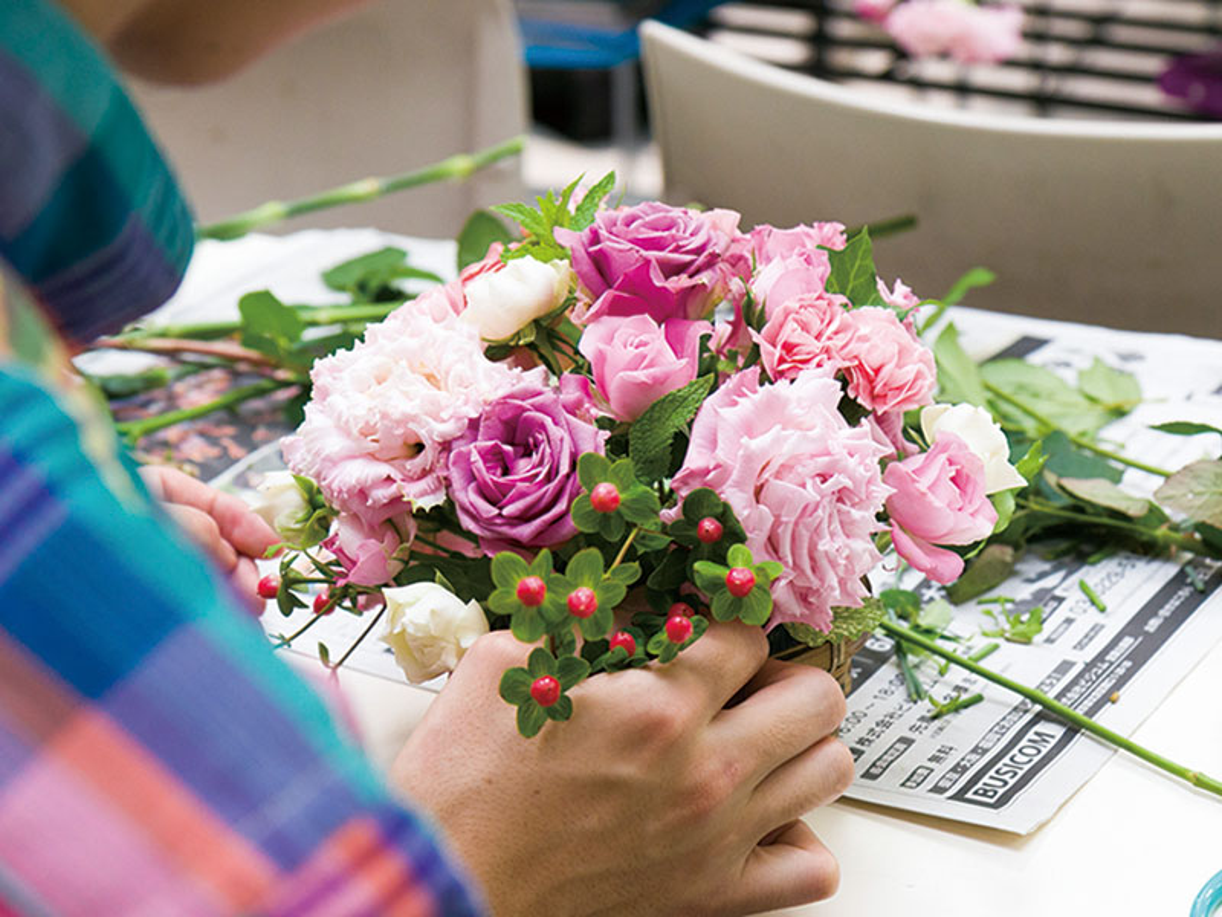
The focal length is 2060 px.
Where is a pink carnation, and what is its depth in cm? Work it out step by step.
Pixel: (793, 485)
Edges: (741, 375), (848, 604)
Apparent span = sqrt((848 - 741)**2 + (604 - 375)**2) = 253 px
Real span ~ 7.8 cm
Distance = focal length * real span / apparent span = 2060 * 7.8 / 253 = 63.5 cm
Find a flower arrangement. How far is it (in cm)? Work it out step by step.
Pixel: (631, 445)
Edges: (271, 494), (979, 408)
Apparent span = sqrt((979 - 271)**2 + (494 - 408)**2) = 713 px
Real span ~ 22.7 cm
Distance = focal length * real span / apparent span = 2060 * 22.7 / 713 = 65.6 cm
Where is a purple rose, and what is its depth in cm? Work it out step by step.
Pixel: (656, 262)
Edges: (573, 268), (746, 254)
Apparent span = sqrt((746 - 573)**2 + (268 - 254)**2) = 174 px
Real span ~ 5.6 cm
Distance = focal length * real span / apparent span = 2060 * 5.6 / 174 = 66.3 cm
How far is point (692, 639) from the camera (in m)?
0.634
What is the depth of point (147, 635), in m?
0.439
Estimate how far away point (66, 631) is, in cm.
43.6
